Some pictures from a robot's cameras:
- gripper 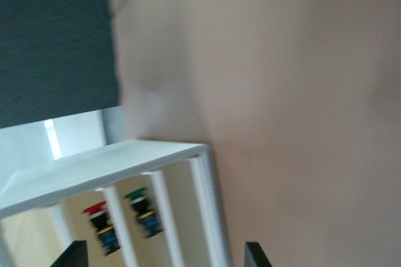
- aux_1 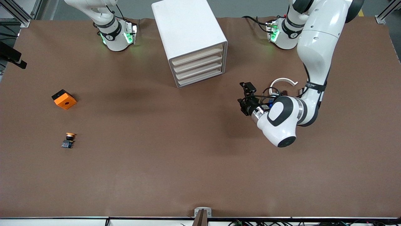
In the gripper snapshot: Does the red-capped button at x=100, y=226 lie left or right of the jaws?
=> Left.
